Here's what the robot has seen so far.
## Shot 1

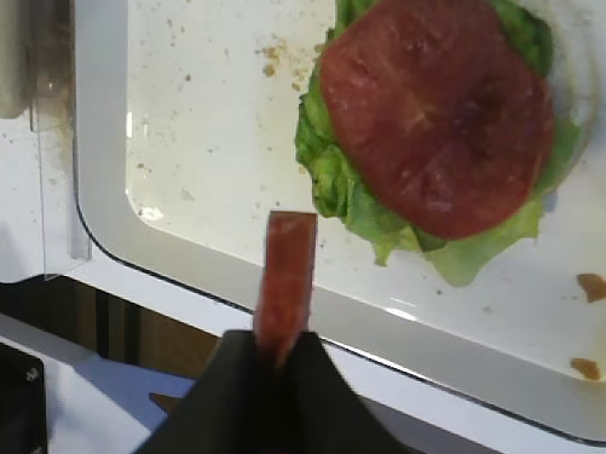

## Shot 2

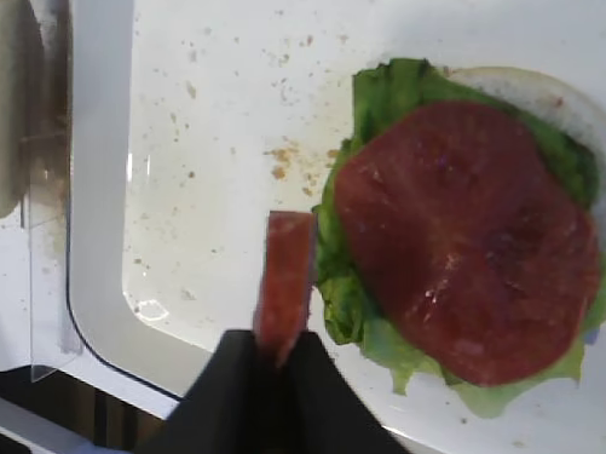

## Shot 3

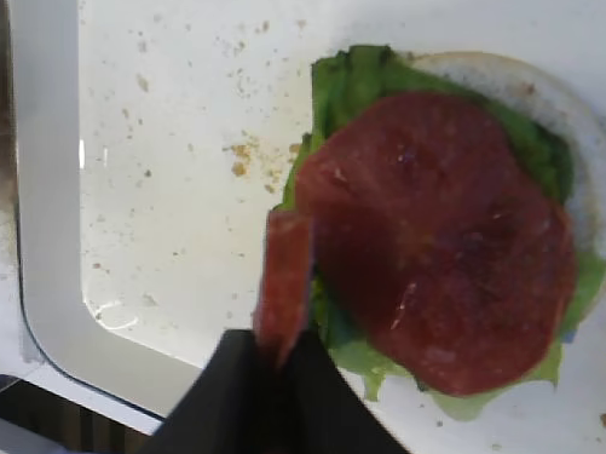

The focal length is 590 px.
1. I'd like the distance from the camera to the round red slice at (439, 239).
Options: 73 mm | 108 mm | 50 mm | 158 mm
158 mm
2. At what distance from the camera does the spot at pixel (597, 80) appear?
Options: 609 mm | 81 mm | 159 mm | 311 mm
159 mm
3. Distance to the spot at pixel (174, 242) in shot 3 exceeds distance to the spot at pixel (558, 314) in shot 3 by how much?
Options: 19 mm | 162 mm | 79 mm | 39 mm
79 mm
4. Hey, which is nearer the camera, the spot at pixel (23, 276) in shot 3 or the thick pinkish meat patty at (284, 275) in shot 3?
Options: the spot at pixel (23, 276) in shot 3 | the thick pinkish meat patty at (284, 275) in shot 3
the thick pinkish meat patty at (284, 275) in shot 3
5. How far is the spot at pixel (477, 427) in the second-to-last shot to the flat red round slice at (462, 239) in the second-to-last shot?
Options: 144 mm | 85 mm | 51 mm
85 mm
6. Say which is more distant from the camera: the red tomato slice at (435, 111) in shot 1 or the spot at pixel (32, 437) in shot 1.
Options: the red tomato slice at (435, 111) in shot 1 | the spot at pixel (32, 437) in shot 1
the spot at pixel (32, 437) in shot 1
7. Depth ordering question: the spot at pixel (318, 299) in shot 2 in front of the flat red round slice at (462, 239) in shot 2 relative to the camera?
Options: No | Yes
No
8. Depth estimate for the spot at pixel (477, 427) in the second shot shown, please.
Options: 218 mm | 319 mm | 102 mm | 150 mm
218 mm
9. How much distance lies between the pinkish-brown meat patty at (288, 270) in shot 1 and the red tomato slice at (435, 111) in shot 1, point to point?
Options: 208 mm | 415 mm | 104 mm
104 mm
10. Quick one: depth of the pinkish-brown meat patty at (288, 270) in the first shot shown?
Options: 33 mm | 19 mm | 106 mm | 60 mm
106 mm
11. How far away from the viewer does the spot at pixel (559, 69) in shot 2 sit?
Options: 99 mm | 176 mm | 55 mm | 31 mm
176 mm
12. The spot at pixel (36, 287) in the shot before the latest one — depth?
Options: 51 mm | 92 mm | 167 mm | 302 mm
302 mm
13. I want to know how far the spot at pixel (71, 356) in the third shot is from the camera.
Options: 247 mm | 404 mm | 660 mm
247 mm
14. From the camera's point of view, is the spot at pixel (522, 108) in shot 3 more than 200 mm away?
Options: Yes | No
No
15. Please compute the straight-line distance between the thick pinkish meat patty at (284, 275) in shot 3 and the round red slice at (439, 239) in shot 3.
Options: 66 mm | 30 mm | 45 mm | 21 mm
66 mm
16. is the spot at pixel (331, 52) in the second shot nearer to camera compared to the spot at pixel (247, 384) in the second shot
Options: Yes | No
No
